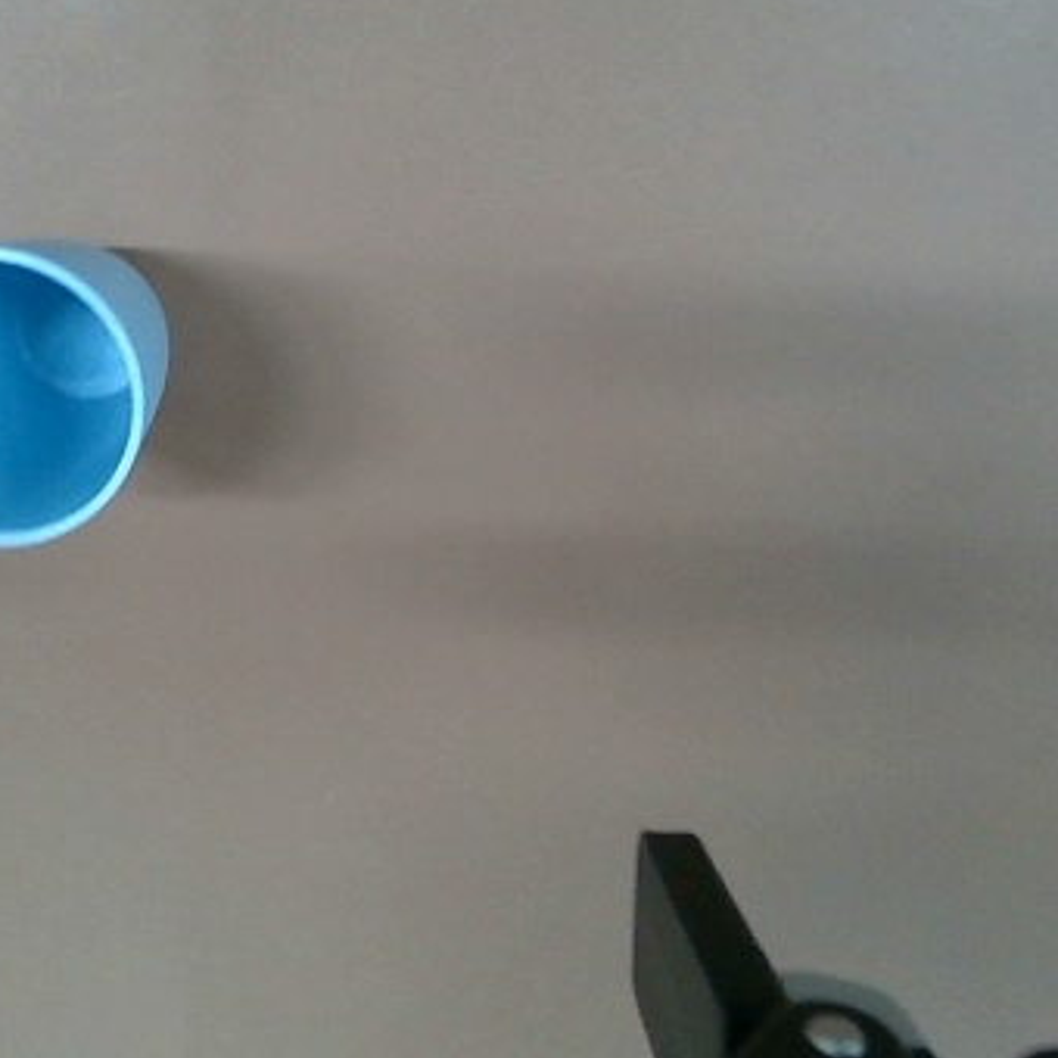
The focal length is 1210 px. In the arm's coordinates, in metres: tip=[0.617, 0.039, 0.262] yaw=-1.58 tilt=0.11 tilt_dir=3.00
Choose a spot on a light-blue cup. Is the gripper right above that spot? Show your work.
Light-blue cup: pixel (1, 381)
Spot straight below the gripper: (343, 422)
Gap right in the picture ≈ -0.111 m
Gap up in the picture ≈ 0.020 m
Picture right, in the arm's axes = (cos(yaw), sin(yaw)) = (cos(-1.58), sin(-1.58)) = (-0.009, -1.000)
Picture up, in the arm's axes = (-sin(yaw), cos(yaw)) = (1.000, -0.009)
Move = gap right × picture right + gap up × picture up = -0.111 × (-0.009, -1.000) + 0.020 × (1.000, -0.009) = (0.021, 0.111) m
Goal = tip + move = (0.617, 0.039) + (0.021, 0.111) = (0.638, 0.150) m
Length of the move = √(0.021² + 0.111²) = 0.113 m
Lined up (within 0.02 m)? 0.113 ≥ 0.02, so no
